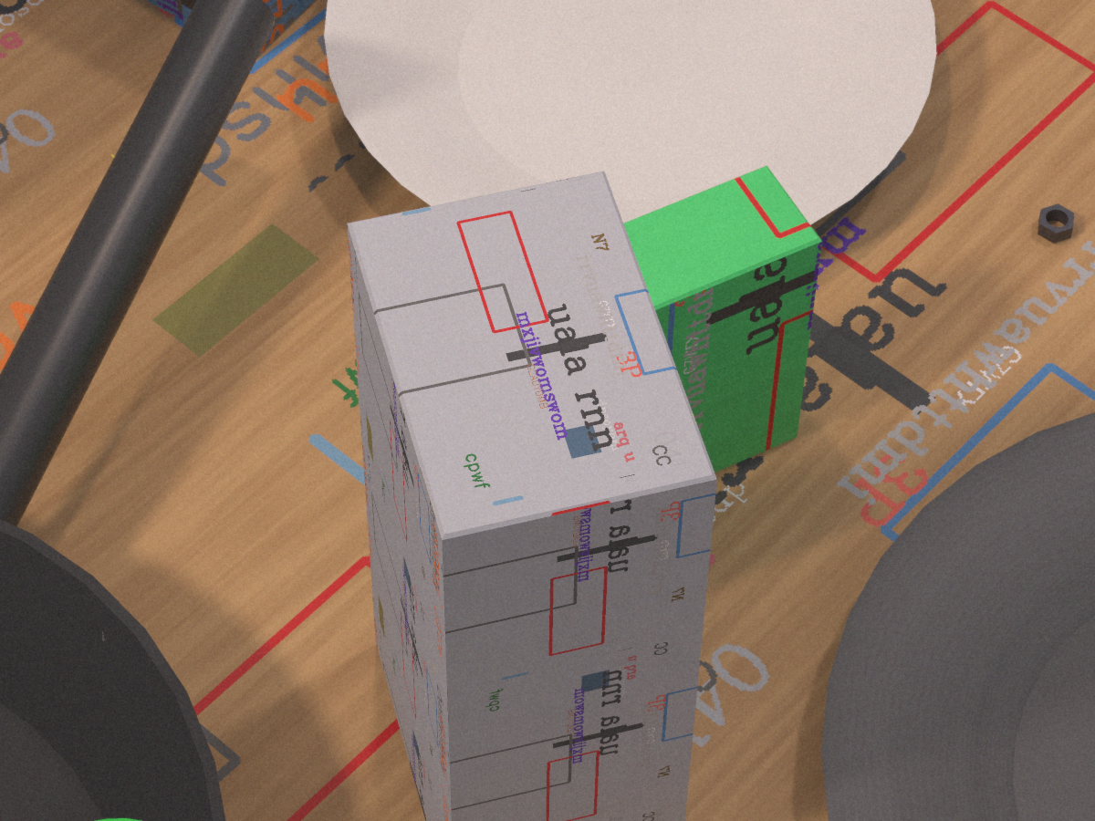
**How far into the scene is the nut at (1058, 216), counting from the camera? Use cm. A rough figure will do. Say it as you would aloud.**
ninety-one centimetres

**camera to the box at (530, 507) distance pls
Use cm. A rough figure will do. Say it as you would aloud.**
sixty-four centimetres

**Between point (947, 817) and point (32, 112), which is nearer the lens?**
point (947, 817)

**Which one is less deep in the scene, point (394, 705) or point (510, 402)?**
point (510, 402)

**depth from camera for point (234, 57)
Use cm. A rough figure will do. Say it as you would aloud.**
eighty-five centimetres

